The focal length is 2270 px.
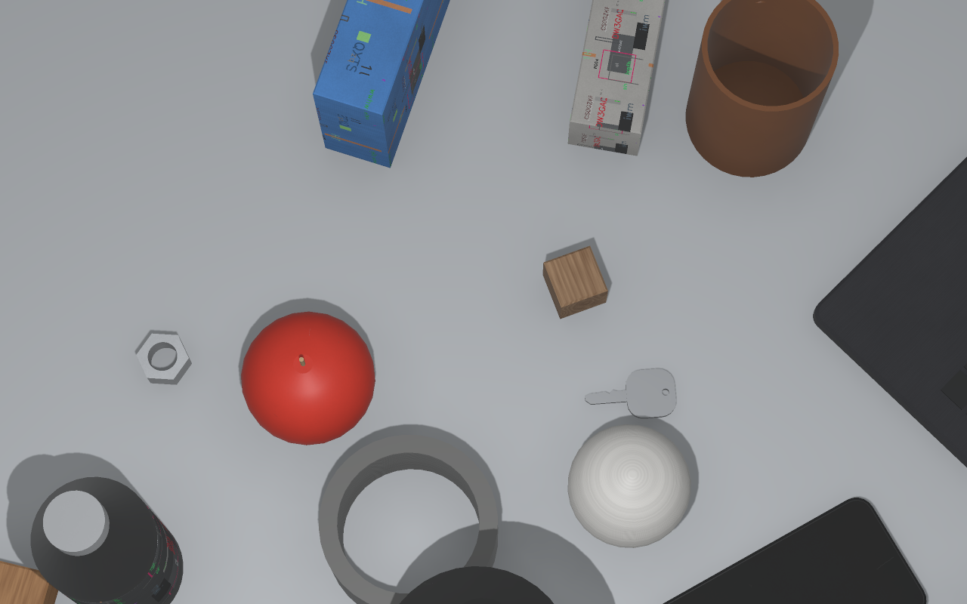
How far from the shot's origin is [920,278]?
128.0 cm

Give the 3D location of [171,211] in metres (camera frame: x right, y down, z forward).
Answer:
(-0.179, -0.052, 1.307)

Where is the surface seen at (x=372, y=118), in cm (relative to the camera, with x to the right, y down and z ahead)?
(-6.0, -10.0, 123.6)

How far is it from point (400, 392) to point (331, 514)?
9.7cm

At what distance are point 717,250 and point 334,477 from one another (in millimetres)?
260

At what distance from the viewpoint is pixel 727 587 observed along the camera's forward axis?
4.069 ft

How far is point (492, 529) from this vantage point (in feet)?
3.97

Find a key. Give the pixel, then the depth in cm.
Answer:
(642, 394), 127.4 cm

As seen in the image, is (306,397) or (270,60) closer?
(306,397)

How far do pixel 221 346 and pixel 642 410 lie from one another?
0.788 feet

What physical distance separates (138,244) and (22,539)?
0.18 m

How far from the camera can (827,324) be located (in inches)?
50.16

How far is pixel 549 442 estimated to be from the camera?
1.27 metres

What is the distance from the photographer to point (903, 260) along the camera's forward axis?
1.28 metres

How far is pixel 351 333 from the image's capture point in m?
1.24

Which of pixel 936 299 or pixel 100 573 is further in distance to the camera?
pixel 936 299

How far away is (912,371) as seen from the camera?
1267 mm

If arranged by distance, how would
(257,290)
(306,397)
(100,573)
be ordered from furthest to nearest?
(257,290), (306,397), (100,573)
